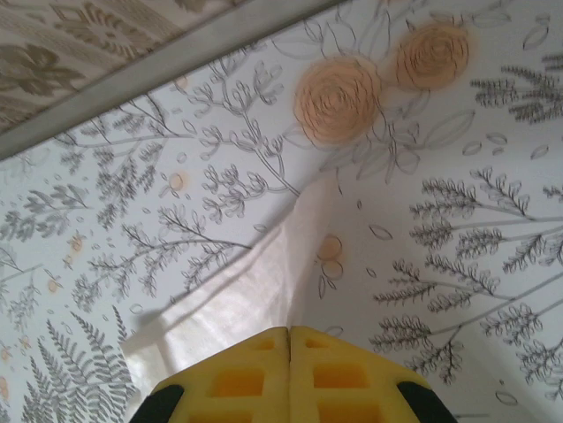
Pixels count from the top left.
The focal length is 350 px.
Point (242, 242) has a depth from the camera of 6.9 inches.
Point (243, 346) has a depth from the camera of 3.1 inches.
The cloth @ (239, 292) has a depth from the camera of 6.9 inches.
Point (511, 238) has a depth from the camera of 4.9 inches.
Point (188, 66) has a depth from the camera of 7.7 inches.
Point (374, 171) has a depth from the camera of 5.7 inches.
